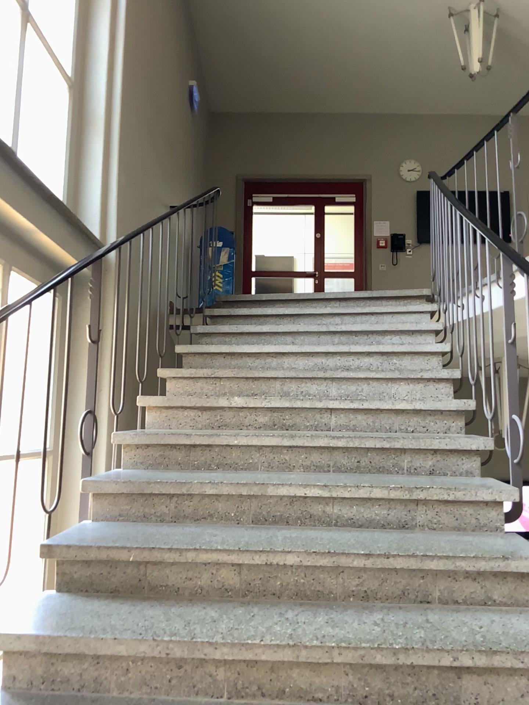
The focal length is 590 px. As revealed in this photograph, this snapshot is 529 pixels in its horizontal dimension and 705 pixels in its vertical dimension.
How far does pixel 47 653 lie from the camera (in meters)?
1.56

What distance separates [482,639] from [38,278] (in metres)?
2.26

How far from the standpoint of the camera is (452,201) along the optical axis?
3.72m

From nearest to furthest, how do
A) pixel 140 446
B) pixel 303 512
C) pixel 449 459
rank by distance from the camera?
pixel 303 512 < pixel 449 459 < pixel 140 446

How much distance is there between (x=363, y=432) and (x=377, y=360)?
2.31ft

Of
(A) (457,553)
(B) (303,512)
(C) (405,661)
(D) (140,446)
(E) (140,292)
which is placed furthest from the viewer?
(E) (140,292)

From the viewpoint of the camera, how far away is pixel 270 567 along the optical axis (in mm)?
1824

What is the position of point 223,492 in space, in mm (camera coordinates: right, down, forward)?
(-149, 550, 2174)

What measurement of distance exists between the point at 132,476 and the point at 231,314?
2.05 metres

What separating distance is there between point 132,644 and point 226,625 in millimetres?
250

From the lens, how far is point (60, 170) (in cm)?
313

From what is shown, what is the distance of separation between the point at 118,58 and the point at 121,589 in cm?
304

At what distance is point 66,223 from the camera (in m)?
2.71

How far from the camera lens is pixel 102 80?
348cm

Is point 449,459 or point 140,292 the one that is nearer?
point 449,459

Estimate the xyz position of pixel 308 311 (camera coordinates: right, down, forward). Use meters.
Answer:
(0.32, -0.24, 4.16)

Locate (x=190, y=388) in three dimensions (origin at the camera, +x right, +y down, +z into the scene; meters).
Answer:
(-0.39, 0.23, 3.15)

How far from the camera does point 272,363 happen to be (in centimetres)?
320

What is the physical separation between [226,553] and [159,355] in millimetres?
2460

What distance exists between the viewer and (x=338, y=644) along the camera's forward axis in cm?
150

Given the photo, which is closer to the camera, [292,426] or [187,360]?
[292,426]

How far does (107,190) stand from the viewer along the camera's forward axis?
11.3 ft

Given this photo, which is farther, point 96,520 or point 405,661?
point 96,520
